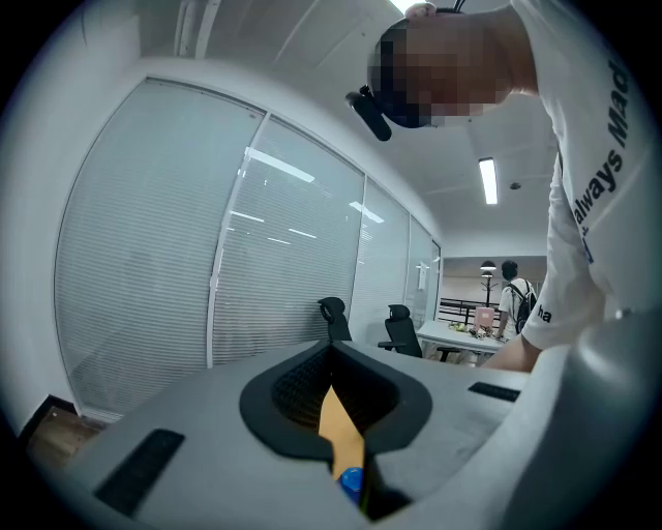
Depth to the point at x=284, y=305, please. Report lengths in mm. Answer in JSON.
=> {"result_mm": 1022}
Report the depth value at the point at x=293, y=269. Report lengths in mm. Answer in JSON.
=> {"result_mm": 1056}
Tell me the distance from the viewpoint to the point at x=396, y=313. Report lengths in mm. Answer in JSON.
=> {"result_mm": 1533}
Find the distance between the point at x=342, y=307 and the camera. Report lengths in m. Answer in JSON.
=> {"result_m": 1.213}
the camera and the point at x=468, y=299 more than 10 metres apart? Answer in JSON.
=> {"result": false}
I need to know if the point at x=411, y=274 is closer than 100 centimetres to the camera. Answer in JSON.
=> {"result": false}
